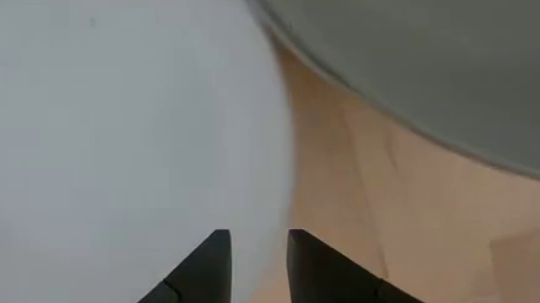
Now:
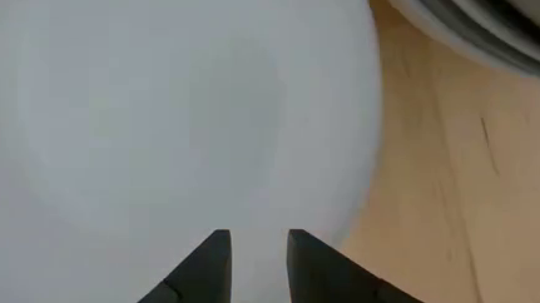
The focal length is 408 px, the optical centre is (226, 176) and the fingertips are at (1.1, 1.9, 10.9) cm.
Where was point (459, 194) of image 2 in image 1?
[369, 203]
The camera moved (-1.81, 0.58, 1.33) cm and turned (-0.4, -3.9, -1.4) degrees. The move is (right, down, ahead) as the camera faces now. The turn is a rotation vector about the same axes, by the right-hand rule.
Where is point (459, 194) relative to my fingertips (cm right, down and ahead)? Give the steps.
In image 1: (369, 203)
Lens distortion: small
With the camera's turn undone = (369, 203) rotated by (0.4, 3.9, 1.4) degrees = (400, 205)
Shift in x = 400 - 459 = -59 px
Pixels from centre = 400 - 226 = 174 px
Depth = (focal length · move right - pixels from centre · move ahead) / shift = (408 · (-1.81) - 174 · 1.33) / (-59) = (-738.48 - 231.42) / (-59) = -969.9 / (-59) = 16.4 cm
Right of the camera ≈ 9.5 cm
Down from the camera ≈ 0.8 cm
Offset = (right, down, depth) - fingertips = (9.5, 0.8, 16.4) - (1.1, 1.9, 10.9) = (8.4, -1.1, 5.5) cm
Between the fingers? no
